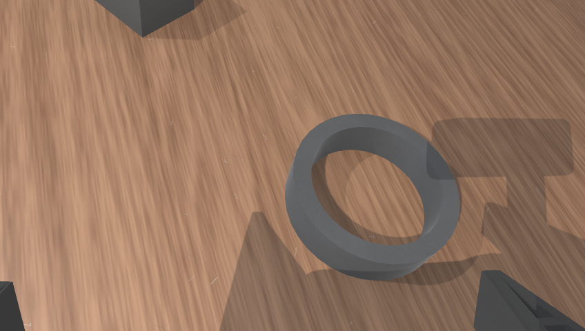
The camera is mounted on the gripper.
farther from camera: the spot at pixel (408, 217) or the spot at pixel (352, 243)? The spot at pixel (408, 217)
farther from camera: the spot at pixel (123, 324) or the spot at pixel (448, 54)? The spot at pixel (448, 54)
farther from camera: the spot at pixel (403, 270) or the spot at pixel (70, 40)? The spot at pixel (70, 40)
